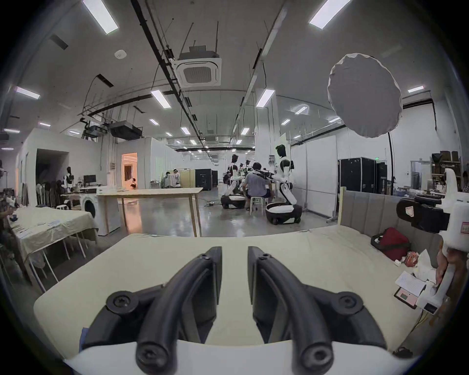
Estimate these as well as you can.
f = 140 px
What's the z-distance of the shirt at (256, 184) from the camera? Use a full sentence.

Relative to the camera, the shirt at (256, 184) sits at a depth of 3072 mm.

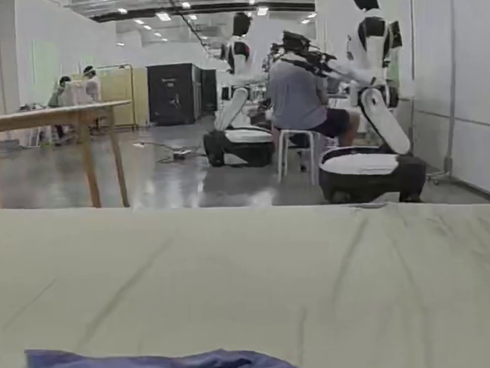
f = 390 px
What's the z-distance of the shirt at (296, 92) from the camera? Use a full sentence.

Relative to the camera, the shirt at (296, 92) sits at a depth of 2859 mm.

